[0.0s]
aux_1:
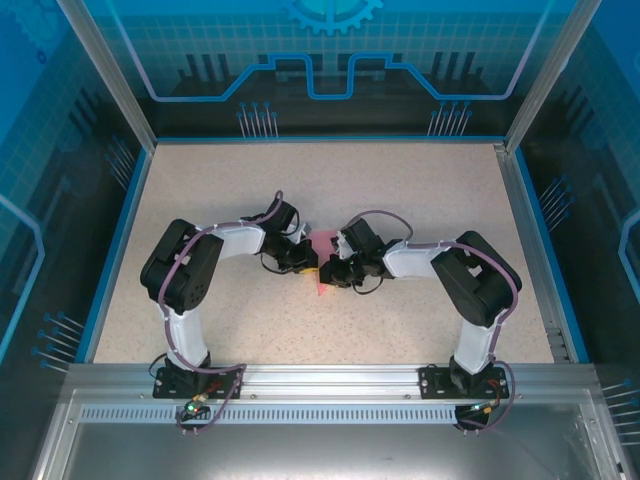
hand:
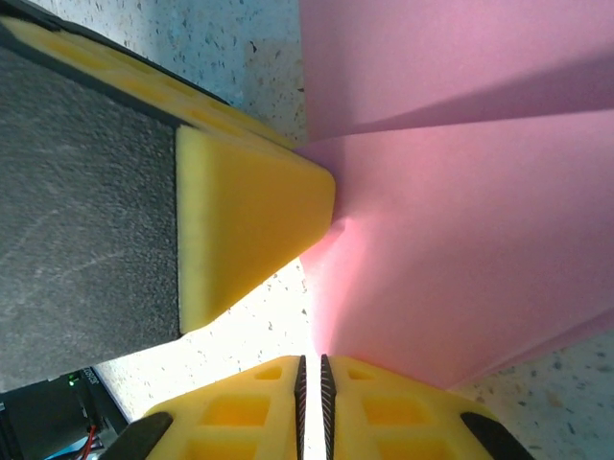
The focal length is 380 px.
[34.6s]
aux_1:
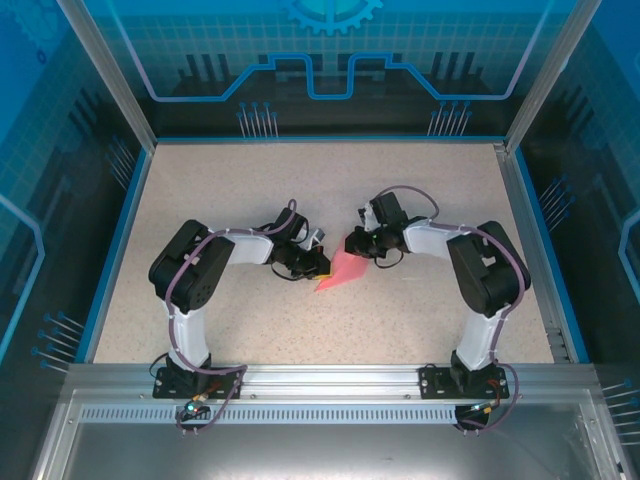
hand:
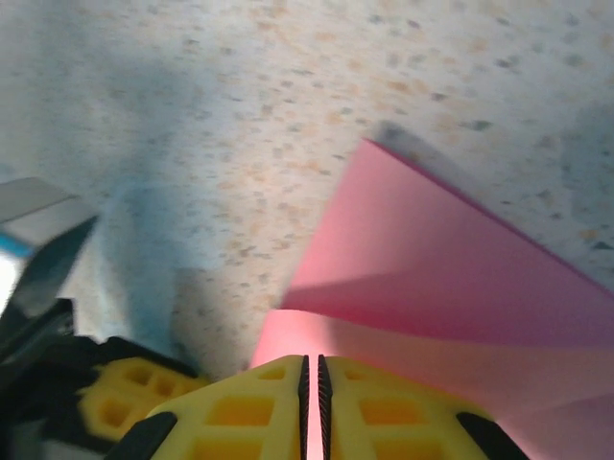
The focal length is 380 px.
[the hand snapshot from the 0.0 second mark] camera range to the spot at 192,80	123 mm
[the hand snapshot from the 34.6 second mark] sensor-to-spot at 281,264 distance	124 mm
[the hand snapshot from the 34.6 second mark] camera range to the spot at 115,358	145 mm
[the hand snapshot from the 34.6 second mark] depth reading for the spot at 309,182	112 mm
